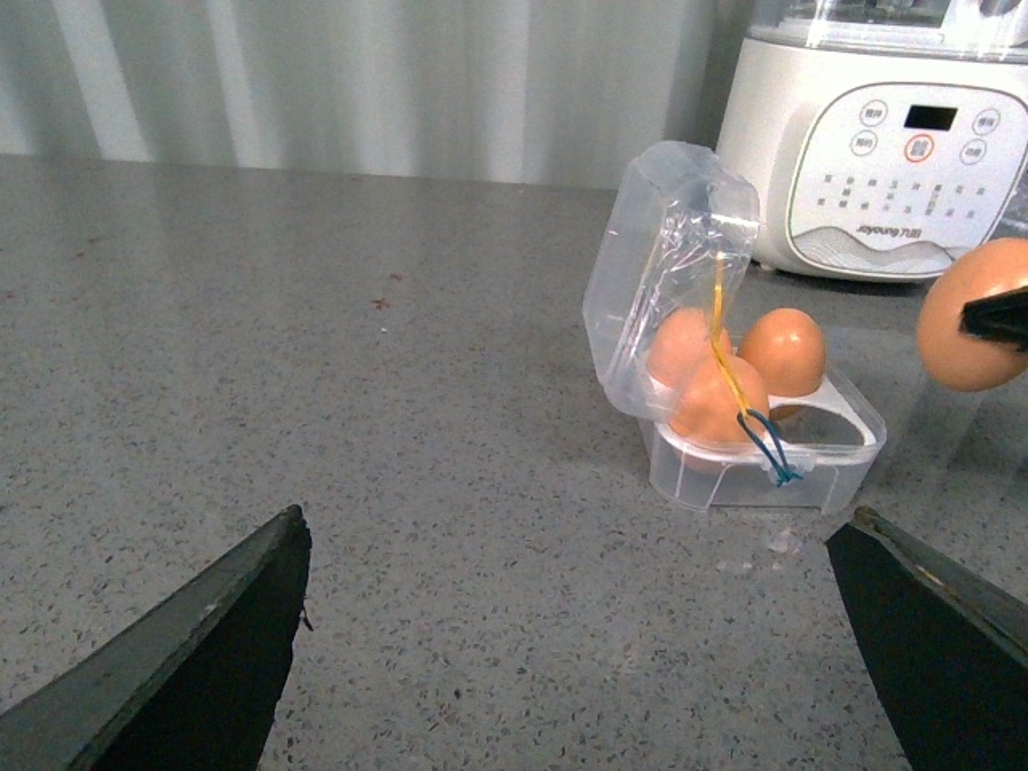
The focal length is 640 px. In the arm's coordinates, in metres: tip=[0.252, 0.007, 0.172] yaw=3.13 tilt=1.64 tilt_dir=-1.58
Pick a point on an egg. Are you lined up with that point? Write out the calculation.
Egg: pixel (680, 346)
Spot straight below the gripper: below the picture
Error right in the picture ≈ 0.052 m
Error up in the picture ≈ 0.136 m
Picture right, in the arm's axes = (cos(yaw), sin(yaw)) = (cos(3.13), sin(3.13)) = (-1.000, 0.012)
Picture up, in the arm's axes = (-sin(yaw), cos(yaw)) = (-0.012, -1.000)
Move = error right × picture right + error up × picture up = 0.052 × (-1.000, 0.012) + 0.136 × (-0.012, -1.000) = (-0.054, -0.135) m
New position = tip + move = (0.252, 0.007) + (-0.054, -0.135) = (0.198, -0.128) m
Distance to move = √((-0.054)² + (-0.135)²) = 0.145 m
Lined up (within 0.02 m)? 0.145 ≥ 0.02, so no
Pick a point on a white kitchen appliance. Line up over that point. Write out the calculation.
White kitchen appliance: pixel (876, 129)
Spot straight below the gripper: below the picture
Error right in the picture ≈ 0.235 m
Error up in the picture ≈ 0.380 m
Picture right, in the arm's axes = (cos(yaw), sin(yaw)) = (cos(3.13), sin(3.13)) = (-1.000, 0.012)
Picture up, in the arm's axes = (-sin(yaw), cos(yaw)) = (-0.012, -1.000)
Move = error right × picture right + error up × picture up = 0.235 × (-1.000, 0.012) + 0.380 × (-0.012, -1.000) = (-0.240, -0.377) m
New position = tip + move = (0.252, 0.007) + (-0.240, -0.377) = (0.012, -0.370) m
Distance to move = √((-0.240)² + (-0.377)²) = 0.447 m
Lined up before moving (within 0.02 m)? 0.447 ≥ 0.02, so no
